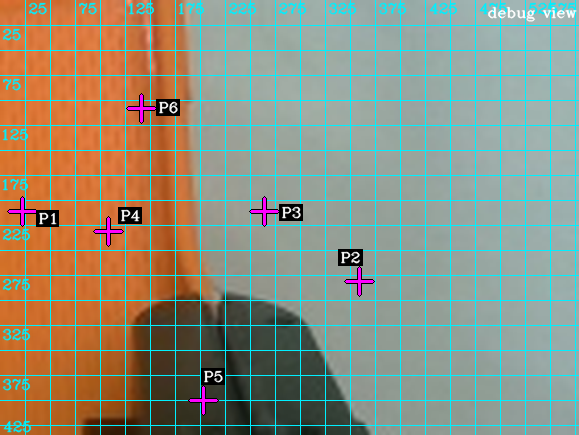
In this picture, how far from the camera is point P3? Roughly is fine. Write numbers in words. eight inches
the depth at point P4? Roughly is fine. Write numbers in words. four inches
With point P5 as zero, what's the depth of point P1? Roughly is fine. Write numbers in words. one inch
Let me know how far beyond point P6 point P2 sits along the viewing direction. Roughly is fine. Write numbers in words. three inches
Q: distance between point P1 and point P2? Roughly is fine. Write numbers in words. four inches
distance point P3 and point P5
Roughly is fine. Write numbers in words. five inches
